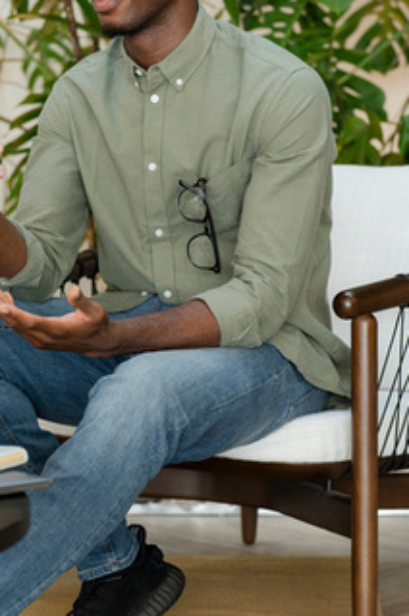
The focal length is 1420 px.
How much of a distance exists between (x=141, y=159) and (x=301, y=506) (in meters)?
0.59

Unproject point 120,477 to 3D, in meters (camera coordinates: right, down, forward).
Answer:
(-0.11, 0.22, 1.81)

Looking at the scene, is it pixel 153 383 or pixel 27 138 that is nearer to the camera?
pixel 153 383

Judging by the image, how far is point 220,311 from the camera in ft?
6.56

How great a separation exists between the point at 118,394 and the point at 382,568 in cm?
105

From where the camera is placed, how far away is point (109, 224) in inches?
89.1

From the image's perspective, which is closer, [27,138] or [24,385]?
[24,385]

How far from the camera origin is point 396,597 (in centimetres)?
248

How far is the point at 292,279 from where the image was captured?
208cm

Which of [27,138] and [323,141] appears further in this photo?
[27,138]

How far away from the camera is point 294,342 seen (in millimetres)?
2131

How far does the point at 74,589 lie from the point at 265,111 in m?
0.93

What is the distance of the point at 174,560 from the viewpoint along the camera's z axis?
107 inches

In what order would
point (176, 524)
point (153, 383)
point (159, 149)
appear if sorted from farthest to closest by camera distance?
point (176, 524) → point (159, 149) → point (153, 383)

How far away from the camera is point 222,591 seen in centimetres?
248

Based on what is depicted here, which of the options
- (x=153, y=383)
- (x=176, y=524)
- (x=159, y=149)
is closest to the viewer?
(x=153, y=383)

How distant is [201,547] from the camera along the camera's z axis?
9.44ft

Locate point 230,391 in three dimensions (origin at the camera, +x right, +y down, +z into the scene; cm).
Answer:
(4, 12, 198)

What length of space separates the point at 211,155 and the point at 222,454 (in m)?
0.46

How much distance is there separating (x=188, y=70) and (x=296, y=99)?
184 mm

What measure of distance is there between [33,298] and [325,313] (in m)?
0.47

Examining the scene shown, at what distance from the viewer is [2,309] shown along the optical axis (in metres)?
1.87

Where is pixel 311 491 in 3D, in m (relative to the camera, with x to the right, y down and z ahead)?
(0.16, 0.28, 2.19)
